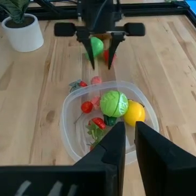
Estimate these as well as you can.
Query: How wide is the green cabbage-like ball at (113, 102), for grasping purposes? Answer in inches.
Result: roughly 2.1 in
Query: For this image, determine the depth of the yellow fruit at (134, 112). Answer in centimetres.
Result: roughly 34.9 cm
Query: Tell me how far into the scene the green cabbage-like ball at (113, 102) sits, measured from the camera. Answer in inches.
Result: roughly 13.0 in
